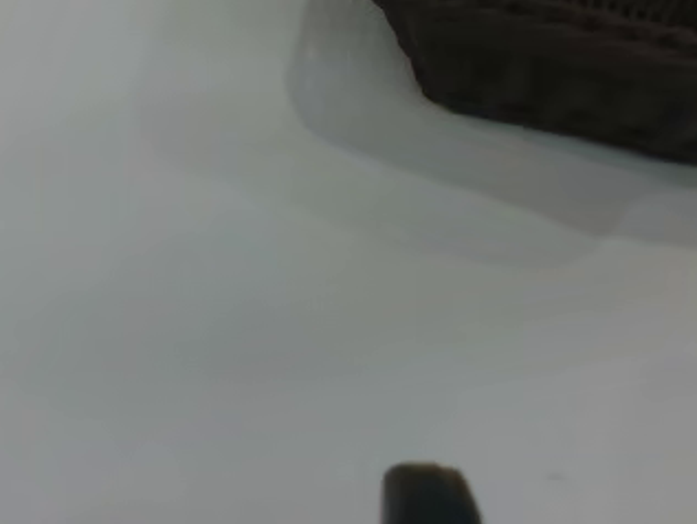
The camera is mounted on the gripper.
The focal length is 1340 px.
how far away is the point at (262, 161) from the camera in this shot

about 0.542 meters

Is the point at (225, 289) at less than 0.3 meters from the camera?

no

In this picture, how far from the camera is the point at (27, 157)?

about 0.537 meters

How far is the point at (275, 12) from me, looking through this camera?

about 0.574 meters

